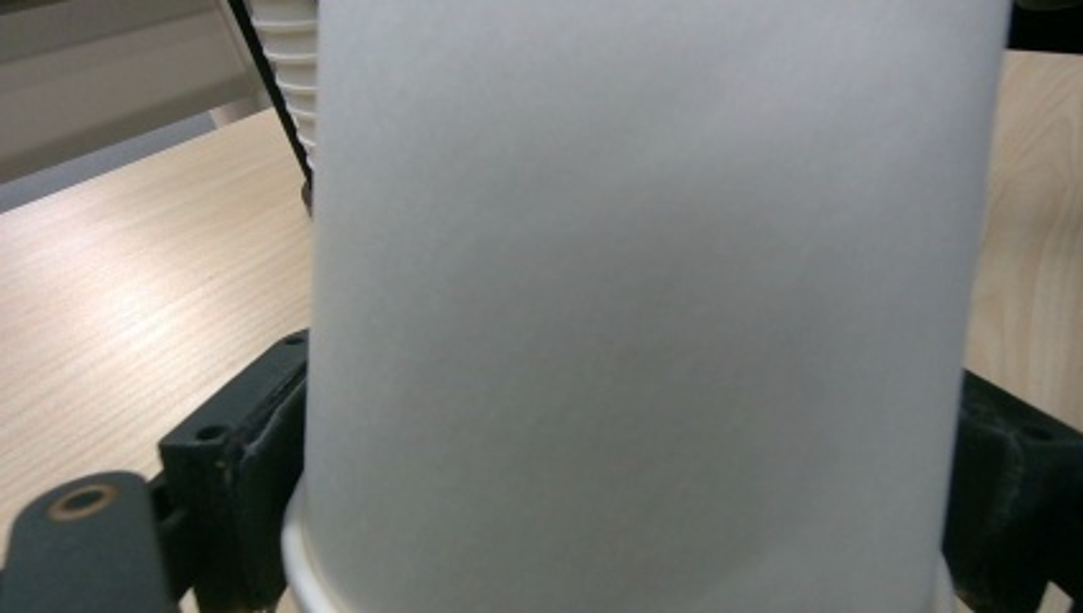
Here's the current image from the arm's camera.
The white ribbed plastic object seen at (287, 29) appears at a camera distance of 9.8 inches.
